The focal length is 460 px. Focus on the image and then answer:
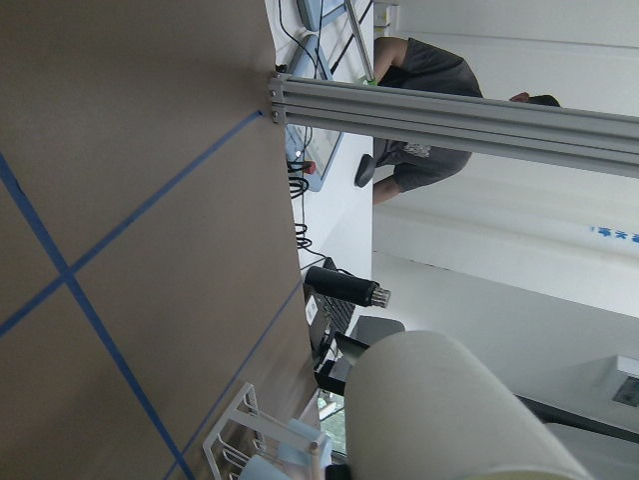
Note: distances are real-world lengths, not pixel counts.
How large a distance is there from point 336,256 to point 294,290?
524 mm

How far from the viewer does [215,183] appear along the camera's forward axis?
1.972 feet

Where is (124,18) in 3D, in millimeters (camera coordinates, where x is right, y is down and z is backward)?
(-176, -202, -417)

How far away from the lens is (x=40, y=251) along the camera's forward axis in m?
0.40

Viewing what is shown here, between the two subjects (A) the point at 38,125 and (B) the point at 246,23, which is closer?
(A) the point at 38,125

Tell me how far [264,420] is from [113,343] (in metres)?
0.35

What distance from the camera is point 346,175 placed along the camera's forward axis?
1.34 metres

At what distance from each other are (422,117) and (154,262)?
368 mm

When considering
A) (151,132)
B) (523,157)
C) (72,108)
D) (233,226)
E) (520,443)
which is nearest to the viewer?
(520,443)

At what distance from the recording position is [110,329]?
492 millimetres

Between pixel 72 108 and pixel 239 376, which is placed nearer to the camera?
pixel 72 108

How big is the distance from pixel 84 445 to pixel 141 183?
28.7 cm

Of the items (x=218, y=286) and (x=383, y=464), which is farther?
(x=218, y=286)

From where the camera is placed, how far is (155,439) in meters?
0.61

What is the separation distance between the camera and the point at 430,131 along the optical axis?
0.59 m

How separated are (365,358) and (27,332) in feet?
1.04

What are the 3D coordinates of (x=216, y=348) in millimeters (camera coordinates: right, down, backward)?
(-157, 160, -702)

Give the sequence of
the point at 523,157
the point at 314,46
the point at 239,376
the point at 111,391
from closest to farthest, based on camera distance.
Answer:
the point at 111,391, the point at 523,157, the point at 239,376, the point at 314,46

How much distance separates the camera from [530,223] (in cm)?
247.8

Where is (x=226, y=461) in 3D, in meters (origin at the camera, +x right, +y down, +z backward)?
(-0.167, 0.389, -0.825)

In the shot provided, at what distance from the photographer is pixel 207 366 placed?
69.1cm

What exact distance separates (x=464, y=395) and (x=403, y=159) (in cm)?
167.0

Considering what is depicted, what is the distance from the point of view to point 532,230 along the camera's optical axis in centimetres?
249.4
